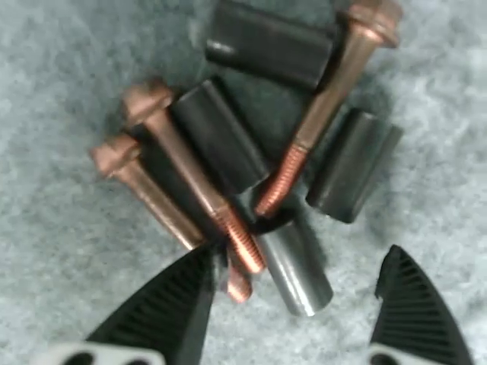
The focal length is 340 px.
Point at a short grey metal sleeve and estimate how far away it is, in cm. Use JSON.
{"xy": [297, 271], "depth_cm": 11.7}
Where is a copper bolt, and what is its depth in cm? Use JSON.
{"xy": [373, 19], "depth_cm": 9.4}
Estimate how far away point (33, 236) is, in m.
0.125
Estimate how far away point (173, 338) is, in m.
0.082
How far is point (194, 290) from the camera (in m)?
0.099
